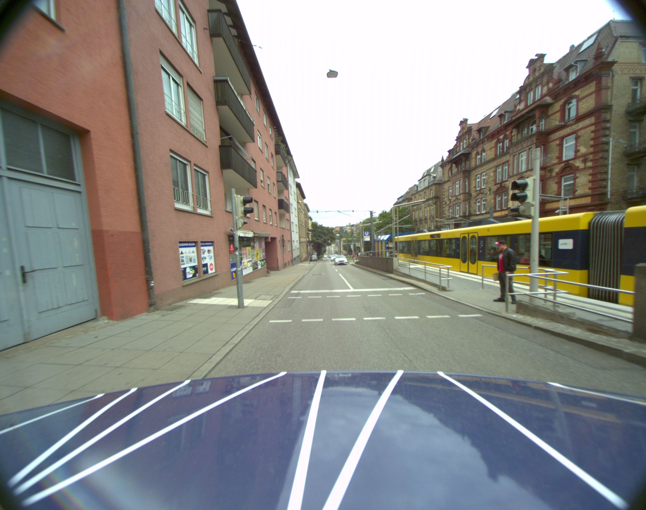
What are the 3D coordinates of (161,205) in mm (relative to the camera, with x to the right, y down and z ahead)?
(-4524, -1452, 6308)

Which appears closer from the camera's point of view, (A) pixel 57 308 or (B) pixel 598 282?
(A) pixel 57 308

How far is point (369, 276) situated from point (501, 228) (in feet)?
28.0

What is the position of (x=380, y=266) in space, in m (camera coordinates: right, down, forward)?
(4.48, 0.74, 17.97)

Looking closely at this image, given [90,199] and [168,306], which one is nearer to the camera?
[90,199]

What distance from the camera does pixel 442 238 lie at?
47.4 ft

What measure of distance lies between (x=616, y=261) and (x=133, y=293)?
39.2ft

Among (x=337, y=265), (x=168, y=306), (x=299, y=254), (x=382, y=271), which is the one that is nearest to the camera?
(x=168, y=306)

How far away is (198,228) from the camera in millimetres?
8090

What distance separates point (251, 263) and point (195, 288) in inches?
242

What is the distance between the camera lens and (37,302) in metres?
3.69

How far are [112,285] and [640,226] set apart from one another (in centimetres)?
1202

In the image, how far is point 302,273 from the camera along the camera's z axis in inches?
802

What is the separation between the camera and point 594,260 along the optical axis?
21.5ft

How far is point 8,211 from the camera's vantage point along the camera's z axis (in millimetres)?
3407

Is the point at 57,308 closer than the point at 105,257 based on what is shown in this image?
Yes

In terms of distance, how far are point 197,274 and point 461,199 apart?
41.8 meters

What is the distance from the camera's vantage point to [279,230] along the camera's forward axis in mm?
23132

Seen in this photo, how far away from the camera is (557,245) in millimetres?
7305

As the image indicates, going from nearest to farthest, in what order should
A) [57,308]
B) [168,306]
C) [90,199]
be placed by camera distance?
1. [57,308]
2. [90,199]
3. [168,306]

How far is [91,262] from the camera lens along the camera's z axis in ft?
14.7

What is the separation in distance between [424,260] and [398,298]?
1016cm

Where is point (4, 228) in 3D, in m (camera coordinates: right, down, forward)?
(-4.72, -0.43, 3.35)
